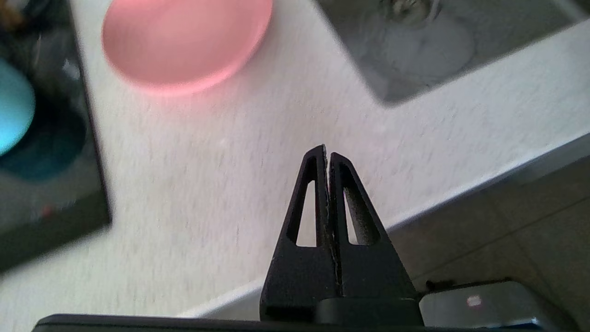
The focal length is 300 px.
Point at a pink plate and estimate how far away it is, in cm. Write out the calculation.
Location: (186, 44)
Endpoints: (103, 48), (257, 48)
Size in pixels = 257 - 103 = 154 px
Actual size ≈ 17.1 cm
Distance = focal length × actual size / size in pixels = 300 × 17.1 / 154 = 33.3 cm
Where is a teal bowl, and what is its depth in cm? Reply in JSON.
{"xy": [14, 108], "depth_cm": 30.3}
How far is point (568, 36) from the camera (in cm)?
30.1
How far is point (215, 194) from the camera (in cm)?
28.8
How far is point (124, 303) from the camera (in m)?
0.27
